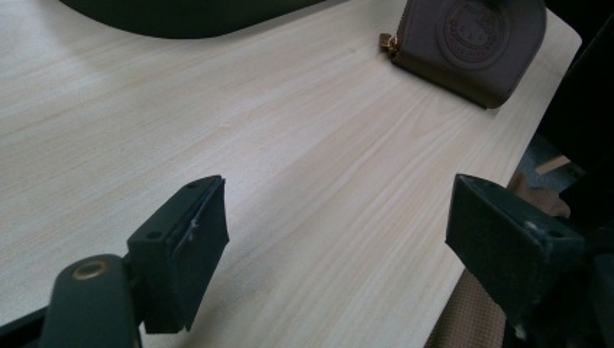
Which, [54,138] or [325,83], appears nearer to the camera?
[54,138]

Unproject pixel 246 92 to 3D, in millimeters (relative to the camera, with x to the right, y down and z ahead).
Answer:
(-36, -48, 185)

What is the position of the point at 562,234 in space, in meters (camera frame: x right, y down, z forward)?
(0.052, 0.012, 0.064)

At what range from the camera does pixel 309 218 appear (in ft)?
0.523

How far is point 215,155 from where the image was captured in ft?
0.519

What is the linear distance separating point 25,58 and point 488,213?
0.668 feet

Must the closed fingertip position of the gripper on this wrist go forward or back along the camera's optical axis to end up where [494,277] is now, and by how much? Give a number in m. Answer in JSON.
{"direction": "back", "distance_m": 0.035}

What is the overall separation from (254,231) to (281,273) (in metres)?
0.023

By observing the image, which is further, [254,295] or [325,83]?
[325,83]

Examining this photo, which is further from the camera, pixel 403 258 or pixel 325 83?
pixel 325 83

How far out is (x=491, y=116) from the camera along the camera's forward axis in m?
0.261

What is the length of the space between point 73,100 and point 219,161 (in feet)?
0.239

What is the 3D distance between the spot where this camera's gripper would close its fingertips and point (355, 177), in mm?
71

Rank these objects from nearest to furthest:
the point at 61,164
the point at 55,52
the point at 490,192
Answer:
the point at 490,192
the point at 61,164
the point at 55,52

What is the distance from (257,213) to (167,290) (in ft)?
0.278

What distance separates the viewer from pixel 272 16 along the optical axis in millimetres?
223

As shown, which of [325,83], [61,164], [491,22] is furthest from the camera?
[491,22]

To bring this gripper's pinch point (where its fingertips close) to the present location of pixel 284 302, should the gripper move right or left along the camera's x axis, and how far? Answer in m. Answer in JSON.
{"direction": "left", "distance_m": 0.019}

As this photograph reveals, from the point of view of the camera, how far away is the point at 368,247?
6.40 inches

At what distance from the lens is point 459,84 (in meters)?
0.252

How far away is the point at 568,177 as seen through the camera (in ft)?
4.012

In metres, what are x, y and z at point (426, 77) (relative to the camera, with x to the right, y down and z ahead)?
(0.096, -0.078, 0.251)

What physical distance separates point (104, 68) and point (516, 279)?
19.3 centimetres

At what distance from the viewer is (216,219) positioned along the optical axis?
91 millimetres

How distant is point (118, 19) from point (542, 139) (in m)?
1.486

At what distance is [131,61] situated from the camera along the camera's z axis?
0.168 metres

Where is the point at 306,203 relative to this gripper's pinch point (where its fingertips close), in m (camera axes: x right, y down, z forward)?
(-0.010, 0.008, 0.049)
